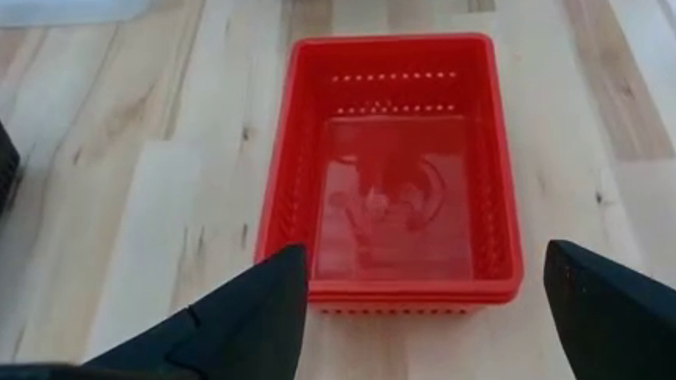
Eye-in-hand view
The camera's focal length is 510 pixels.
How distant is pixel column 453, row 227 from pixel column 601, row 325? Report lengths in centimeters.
21.6 cm.
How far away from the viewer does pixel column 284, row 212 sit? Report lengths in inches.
10.0 in.
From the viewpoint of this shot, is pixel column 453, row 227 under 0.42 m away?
Yes.
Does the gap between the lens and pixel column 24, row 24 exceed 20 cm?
Yes.
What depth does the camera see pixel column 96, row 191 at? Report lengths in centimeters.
35.2 cm.
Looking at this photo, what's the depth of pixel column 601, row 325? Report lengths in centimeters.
8.1 cm.
